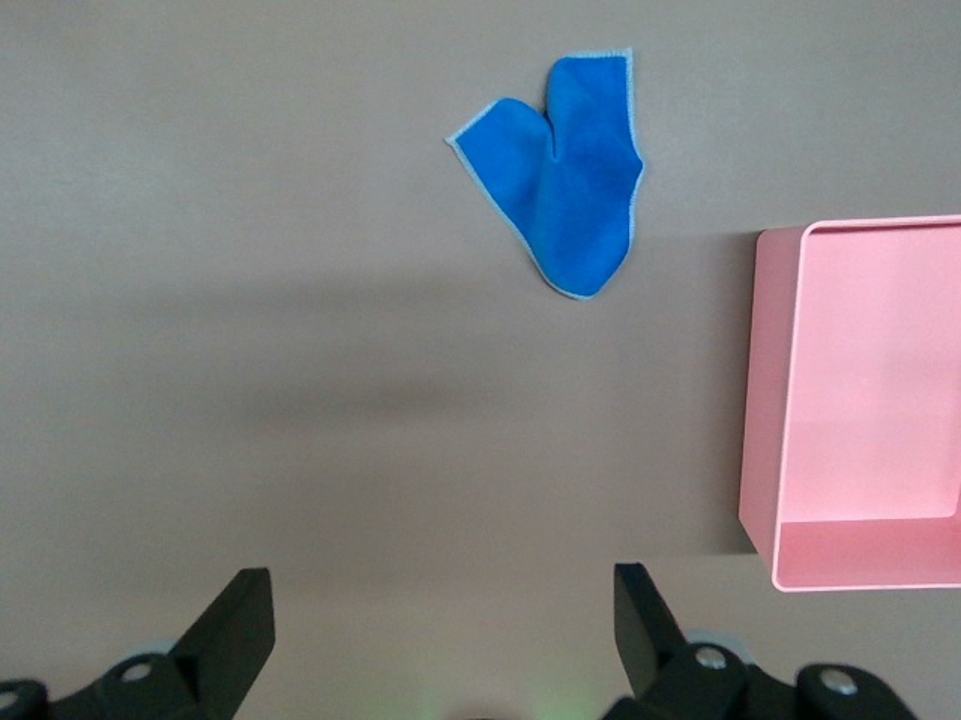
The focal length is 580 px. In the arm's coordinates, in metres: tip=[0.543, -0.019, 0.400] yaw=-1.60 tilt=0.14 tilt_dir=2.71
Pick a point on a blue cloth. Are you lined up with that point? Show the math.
Blue cloth: at (562, 173)
Spot straight below the gripper: (492, 320)
Offset right in the picture: about 0.065 m
Offset up in the picture: about 0.135 m
Picture right, in the arm's axes = (cos(yaw), sin(yaw)) = (cos(-1.60), sin(-1.60)) = (-0.029, -1.000)
Picture up, in the arm's axes = (-sin(yaw), cos(yaw)) = (1.000, -0.029)
Move = offset right * picture right + offset up * picture up = 0.065 * (-0.029, -1.000) + 0.135 * (1.000, -0.029) = (0.133, -0.069) m
Target = tip + move = (0.543, -0.019) + (0.133, -0.069) = (0.676, -0.088) m
Distance to move = sqrt(0.133^2 + (-0.069)^2) = 0.150 m
Lined up (within 0.02 m)? 0.150 >= 0.02, so no
